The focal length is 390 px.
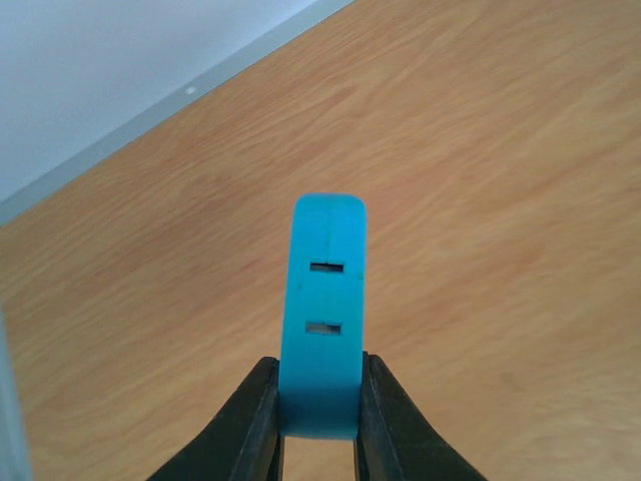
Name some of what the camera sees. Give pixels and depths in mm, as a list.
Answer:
- plug (329, 291): 81 mm

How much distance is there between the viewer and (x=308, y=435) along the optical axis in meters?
0.080

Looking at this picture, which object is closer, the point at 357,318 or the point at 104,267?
the point at 357,318

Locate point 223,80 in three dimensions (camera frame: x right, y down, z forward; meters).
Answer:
(-0.076, -0.127, 0.316)

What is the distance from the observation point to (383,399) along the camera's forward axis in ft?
0.230

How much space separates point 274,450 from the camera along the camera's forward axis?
83 millimetres

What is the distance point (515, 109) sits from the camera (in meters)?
0.245

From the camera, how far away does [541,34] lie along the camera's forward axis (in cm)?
25.6

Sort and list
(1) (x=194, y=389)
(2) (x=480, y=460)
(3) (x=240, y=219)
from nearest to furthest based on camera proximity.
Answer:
(2) (x=480, y=460)
(1) (x=194, y=389)
(3) (x=240, y=219)

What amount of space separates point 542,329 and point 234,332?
0.176 m

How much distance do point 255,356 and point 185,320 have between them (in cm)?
5.5

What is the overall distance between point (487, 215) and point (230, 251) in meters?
0.163

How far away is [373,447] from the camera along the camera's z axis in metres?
0.068

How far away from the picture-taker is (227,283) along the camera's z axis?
256 millimetres

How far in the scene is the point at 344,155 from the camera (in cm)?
26.4

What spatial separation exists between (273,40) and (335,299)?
0.294 meters

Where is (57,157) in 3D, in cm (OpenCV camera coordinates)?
(-22.1, -6.8, 33.1)

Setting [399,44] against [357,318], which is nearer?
[357,318]
